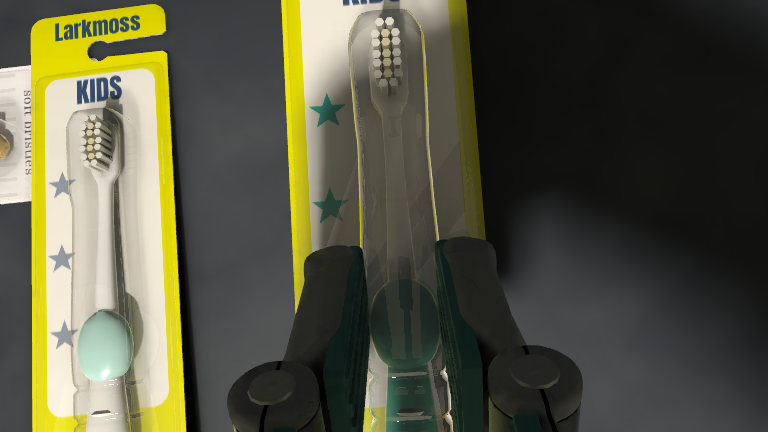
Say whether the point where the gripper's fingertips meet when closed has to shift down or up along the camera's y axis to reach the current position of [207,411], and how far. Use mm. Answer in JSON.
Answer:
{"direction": "down", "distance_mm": 42}

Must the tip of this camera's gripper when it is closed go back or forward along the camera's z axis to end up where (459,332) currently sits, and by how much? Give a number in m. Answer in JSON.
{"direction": "back", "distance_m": 0.024}

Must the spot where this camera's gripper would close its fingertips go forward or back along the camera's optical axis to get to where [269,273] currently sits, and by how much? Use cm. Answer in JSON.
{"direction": "forward", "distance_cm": 7.5}

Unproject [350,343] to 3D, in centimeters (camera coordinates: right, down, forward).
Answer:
(-0.6, 2.4, 11.3)

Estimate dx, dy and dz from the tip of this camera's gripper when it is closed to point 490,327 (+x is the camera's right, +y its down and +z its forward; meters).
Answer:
(0.015, -0.003, -0.024)

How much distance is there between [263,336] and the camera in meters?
0.206

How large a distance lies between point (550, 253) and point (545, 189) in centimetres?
2.2

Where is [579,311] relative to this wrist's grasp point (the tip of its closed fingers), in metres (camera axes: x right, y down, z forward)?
(0.060, 0.008, 0.068)

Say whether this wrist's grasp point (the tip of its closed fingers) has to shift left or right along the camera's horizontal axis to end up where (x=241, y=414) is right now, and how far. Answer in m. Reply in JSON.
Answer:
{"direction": "left", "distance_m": 0.026}

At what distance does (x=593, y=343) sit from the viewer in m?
0.201

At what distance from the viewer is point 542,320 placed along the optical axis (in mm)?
202

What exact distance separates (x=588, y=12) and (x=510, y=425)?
0.553 feet

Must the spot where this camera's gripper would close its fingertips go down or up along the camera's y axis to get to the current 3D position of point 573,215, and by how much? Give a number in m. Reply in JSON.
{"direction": "up", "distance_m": 0.024}

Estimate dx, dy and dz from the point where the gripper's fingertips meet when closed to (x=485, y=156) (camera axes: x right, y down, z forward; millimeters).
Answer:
(31, -44, 76)

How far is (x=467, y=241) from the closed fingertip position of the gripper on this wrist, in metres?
0.023

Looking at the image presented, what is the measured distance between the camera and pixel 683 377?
0.649ft

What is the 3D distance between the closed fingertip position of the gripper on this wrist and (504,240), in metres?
0.082

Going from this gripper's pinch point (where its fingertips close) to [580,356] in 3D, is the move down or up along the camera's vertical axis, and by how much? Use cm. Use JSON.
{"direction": "down", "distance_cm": 2.3}

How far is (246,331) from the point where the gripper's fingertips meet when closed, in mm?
90
